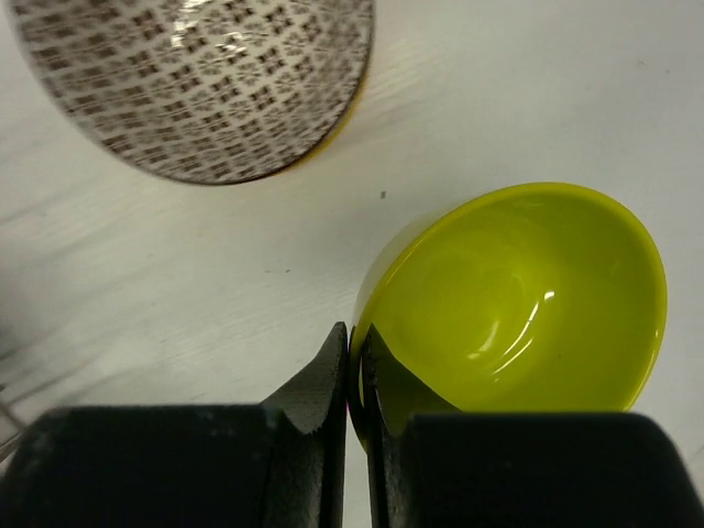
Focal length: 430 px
Which would the camera see as farther away: the spot at 543,86 or the spot at 185,427?
Answer: The spot at 543,86.
What distance separates the spot at 171,399 from the camera?
Answer: 28.8 cm.
what depth is the spot at 80,86 at
Answer: 15.4 cm.
Say which is nearer to the lens: the spot at 658,373 or the spot at 359,327.
Answer: The spot at 359,327.
How far are the spot at 543,86 and the spot at 359,327 from each other?
Answer: 19.7 cm.
The spot at 637,216 is how far from the camera?
Answer: 26.5 cm.
What's the distance between the spot at 637,216 and the spot at 185,427?
Answer: 30.0 cm.
